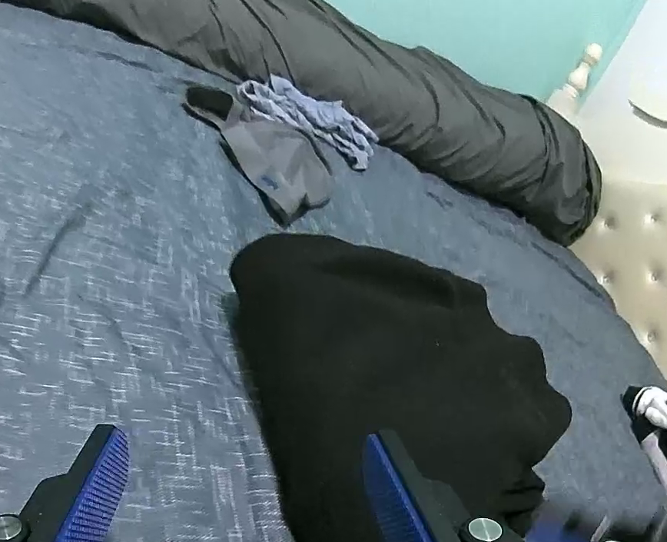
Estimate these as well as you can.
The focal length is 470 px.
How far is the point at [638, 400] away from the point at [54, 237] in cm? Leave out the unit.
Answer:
81.3
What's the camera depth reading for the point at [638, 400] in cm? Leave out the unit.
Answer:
63.7
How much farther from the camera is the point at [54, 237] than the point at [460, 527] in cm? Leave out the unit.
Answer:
18.7
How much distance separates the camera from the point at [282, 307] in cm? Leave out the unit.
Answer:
26.6
